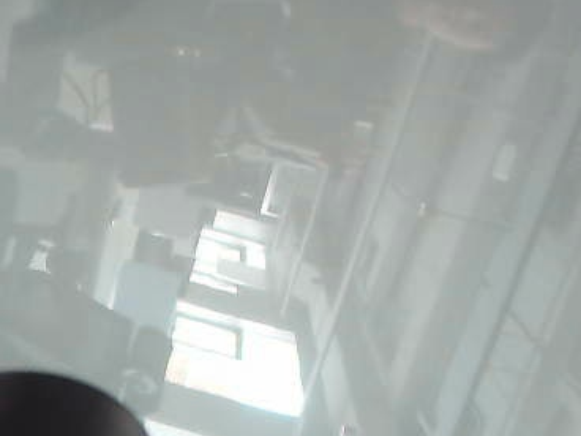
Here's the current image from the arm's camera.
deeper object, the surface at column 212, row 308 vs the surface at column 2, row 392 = The surface at column 212, row 308.
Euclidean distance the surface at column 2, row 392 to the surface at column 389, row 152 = 11.6in.
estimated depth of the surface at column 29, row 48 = 13.1in.
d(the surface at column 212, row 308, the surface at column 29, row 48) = 6.3in.
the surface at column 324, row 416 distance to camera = 15.9in.
